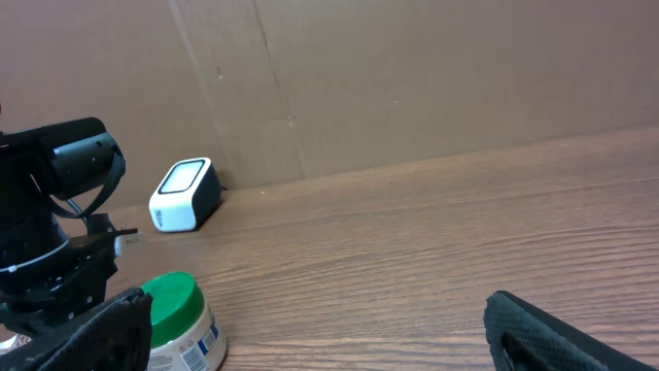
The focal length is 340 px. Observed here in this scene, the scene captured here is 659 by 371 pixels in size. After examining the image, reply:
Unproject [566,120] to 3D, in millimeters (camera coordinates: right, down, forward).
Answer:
(402, -107, 554)

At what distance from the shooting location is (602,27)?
48.9 centimetres

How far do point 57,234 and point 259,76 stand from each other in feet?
1.292

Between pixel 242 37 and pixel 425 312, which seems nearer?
pixel 425 312

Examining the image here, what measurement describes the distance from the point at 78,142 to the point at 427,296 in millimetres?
363

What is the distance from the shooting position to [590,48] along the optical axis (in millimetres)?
503

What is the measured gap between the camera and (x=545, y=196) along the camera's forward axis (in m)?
0.432

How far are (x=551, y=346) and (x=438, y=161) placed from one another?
553 millimetres

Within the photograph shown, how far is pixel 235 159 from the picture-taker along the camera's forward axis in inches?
26.40

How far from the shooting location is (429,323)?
30.1 cm

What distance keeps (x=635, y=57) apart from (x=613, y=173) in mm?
205

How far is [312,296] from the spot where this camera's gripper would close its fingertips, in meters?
0.284

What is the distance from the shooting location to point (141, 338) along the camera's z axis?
0.085 meters

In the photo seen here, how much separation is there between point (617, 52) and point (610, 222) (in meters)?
0.306

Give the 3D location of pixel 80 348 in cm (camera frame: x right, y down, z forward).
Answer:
(-4.9, 3.3, 6.5)

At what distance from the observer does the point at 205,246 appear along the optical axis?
51.4 centimetres

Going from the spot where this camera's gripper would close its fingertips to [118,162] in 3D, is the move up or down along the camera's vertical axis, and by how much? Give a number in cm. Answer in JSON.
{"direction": "up", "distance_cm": 5.7}

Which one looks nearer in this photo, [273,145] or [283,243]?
[283,243]

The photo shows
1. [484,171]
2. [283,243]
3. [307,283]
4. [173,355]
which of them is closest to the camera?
[173,355]

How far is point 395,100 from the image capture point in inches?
22.71

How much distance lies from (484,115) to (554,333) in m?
0.566

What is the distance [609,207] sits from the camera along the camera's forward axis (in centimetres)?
38.4

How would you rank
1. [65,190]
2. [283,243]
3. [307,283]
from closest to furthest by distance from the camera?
[65,190]
[307,283]
[283,243]

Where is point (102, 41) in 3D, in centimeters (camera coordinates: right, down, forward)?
(-40.7, -25.8, 60.1)

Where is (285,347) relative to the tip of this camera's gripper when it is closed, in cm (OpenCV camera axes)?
(-3.8, 11.9, 21.7)

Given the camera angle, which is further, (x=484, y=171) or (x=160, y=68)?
(x=160, y=68)

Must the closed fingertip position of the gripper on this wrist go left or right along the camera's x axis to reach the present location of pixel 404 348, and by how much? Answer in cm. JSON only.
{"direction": "right", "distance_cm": 6.6}
